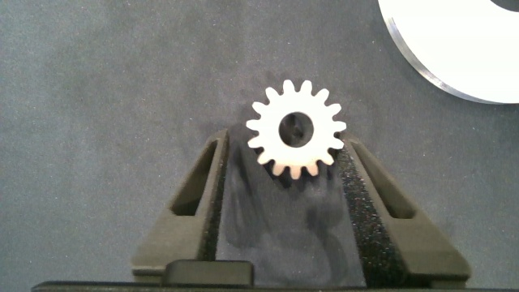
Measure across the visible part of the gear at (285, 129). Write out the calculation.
Physical size ≈ 3.7 cm
Edges: (253, 129), (343, 129)
Size in the image = 343 − 253 = 90 px
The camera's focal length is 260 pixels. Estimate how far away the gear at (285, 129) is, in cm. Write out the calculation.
Distance from the camera = focal length × physical size / size in the image = 260 × 3.7 / 90 = 10.7 cm
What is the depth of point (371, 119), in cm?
14.0
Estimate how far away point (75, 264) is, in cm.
13.8
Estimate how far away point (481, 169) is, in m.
0.145
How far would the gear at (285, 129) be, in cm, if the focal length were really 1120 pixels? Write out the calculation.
Distance from the camera = focal length × physical size / size in the image = 1120 × 3.7 / 90 = 46.0 cm
